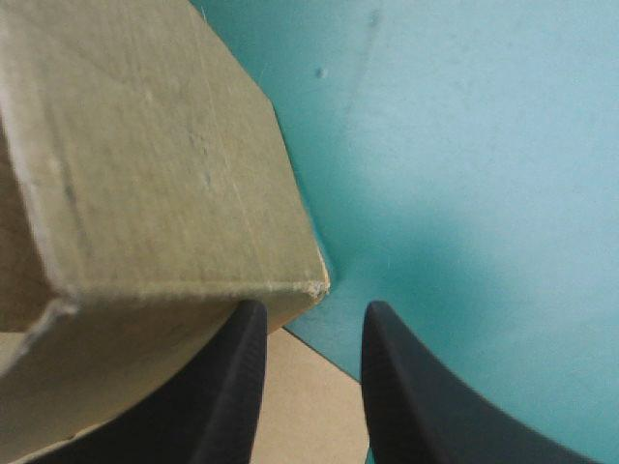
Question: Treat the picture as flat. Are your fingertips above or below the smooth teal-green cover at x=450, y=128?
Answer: below

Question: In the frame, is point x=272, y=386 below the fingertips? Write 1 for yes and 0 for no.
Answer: 1

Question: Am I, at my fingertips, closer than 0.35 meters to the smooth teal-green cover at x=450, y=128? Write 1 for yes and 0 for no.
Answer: 1

